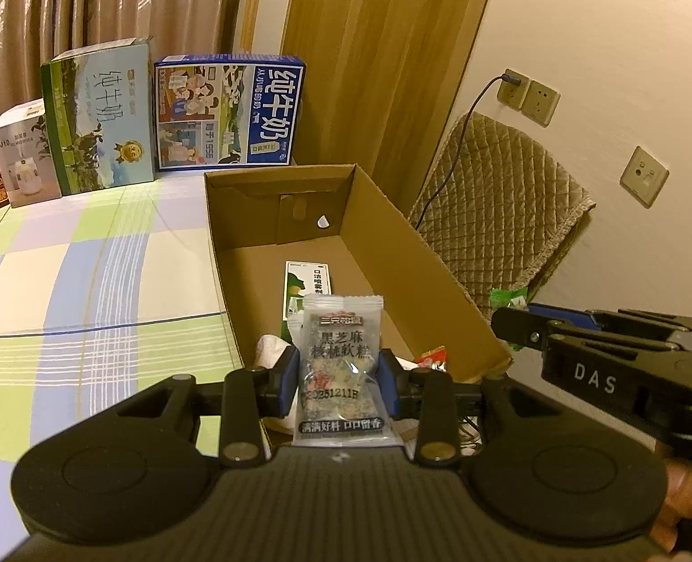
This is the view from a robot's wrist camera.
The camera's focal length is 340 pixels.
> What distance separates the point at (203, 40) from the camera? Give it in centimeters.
around 105.5 centimeters
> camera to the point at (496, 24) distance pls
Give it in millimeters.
around 617 millimeters
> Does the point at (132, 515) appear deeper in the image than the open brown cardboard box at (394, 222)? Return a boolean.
false
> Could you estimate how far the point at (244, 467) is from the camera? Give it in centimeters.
around 5.7 centimeters
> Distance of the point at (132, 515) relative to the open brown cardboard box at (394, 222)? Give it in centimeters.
around 39.0 centimeters
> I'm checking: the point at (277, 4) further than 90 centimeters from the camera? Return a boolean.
false
